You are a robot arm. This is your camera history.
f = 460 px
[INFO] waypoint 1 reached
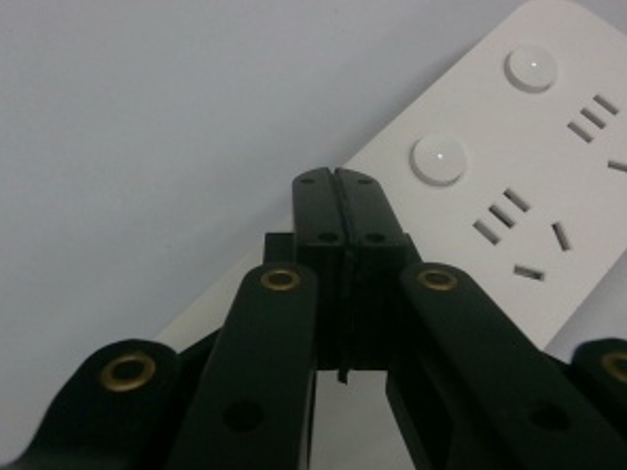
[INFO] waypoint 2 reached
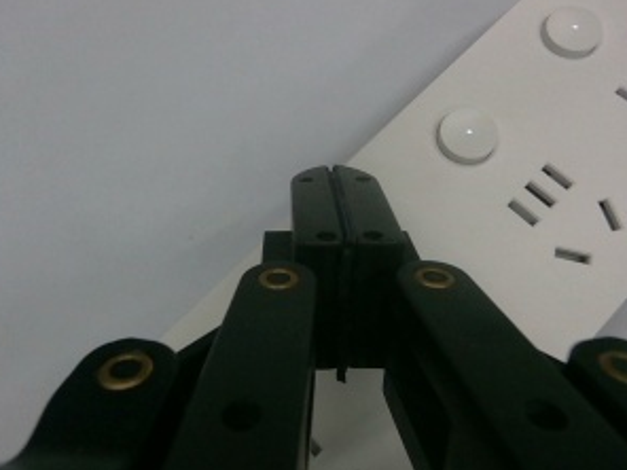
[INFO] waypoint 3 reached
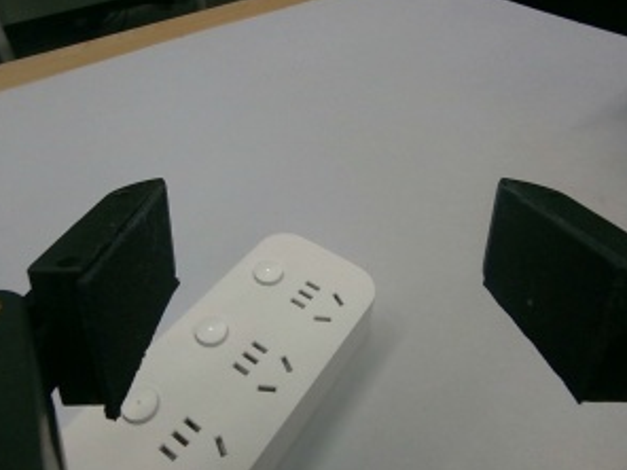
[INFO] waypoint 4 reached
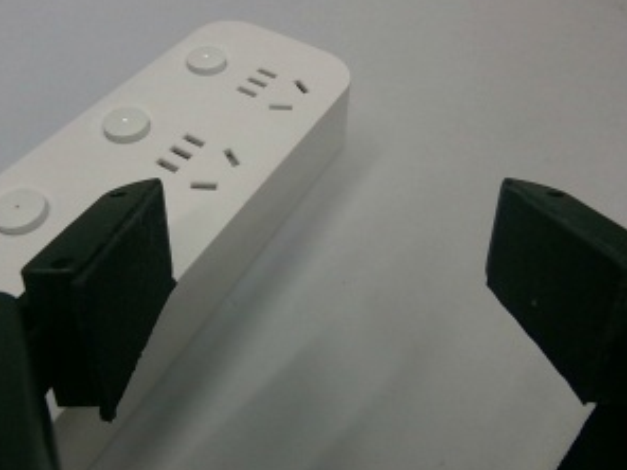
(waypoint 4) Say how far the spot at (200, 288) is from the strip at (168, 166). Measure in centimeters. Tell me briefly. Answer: About 4.0 centimetres.
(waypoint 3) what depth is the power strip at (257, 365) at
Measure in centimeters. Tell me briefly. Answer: Somewhere near 19.2 centimetres.
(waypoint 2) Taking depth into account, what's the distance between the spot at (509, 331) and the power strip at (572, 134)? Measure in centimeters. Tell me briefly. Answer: Estimated: 7.1 centimetres.
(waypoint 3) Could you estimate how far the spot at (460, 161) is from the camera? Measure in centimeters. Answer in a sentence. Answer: It's 35.4 centimetres away.
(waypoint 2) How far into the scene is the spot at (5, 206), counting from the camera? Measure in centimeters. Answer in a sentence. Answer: Its depth is about 14.7 centimetres.
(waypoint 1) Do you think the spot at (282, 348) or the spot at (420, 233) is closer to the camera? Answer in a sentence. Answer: That would be the spot at (282, 348).
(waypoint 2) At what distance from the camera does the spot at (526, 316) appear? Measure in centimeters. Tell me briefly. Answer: 10.1 centimetres from the camera.
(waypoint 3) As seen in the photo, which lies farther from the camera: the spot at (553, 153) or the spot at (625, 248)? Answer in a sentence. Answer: That's the spot at (553, 153).
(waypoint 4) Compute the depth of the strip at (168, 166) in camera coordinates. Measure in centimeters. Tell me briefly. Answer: Roughly 13.7 centimetres.
